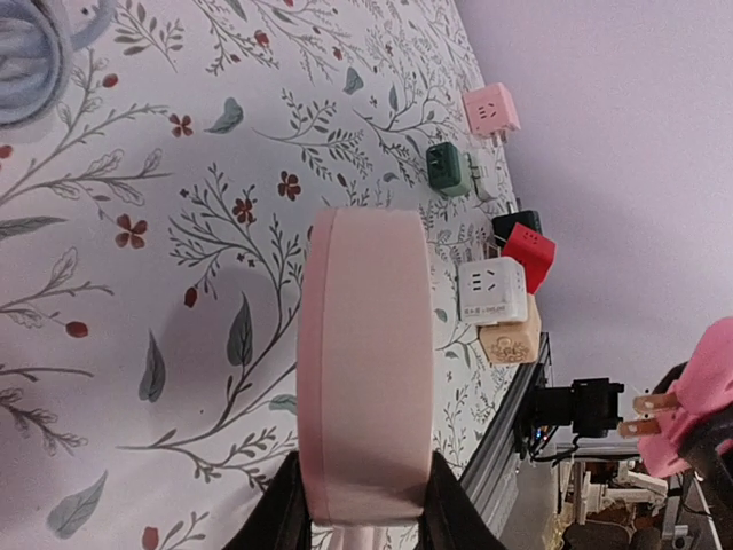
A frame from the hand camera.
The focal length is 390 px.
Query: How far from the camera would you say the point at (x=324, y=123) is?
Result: 9.3 inches
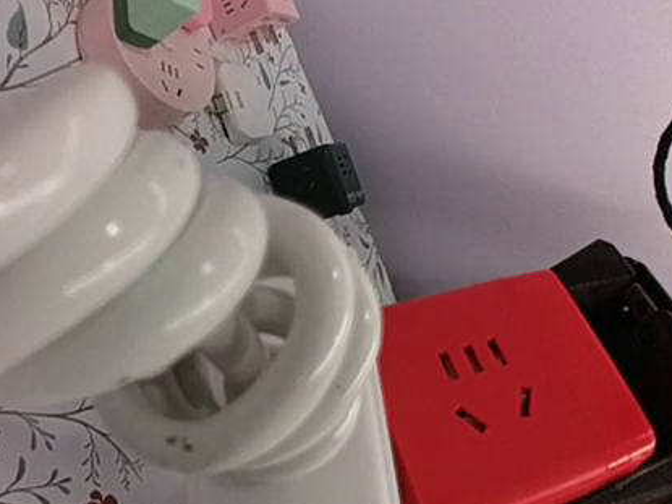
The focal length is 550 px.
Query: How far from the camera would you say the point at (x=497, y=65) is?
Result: 23.1 inches
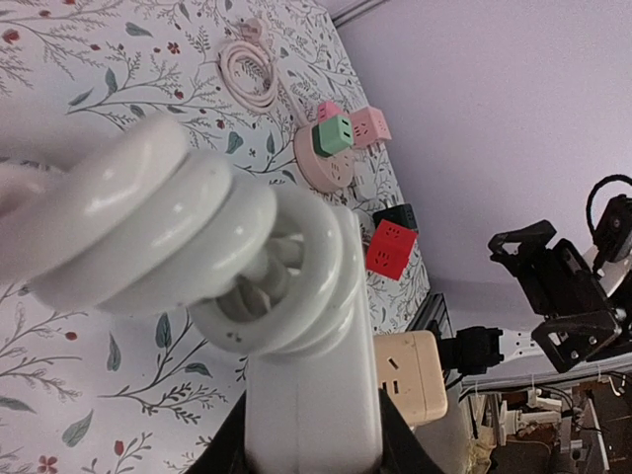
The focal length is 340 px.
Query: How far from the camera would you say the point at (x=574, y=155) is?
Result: 21.2 inches
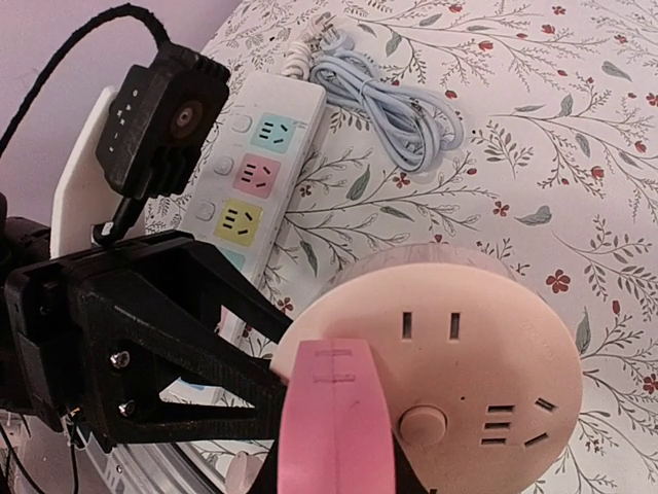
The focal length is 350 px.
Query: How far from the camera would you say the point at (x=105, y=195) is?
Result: 4.6 inches
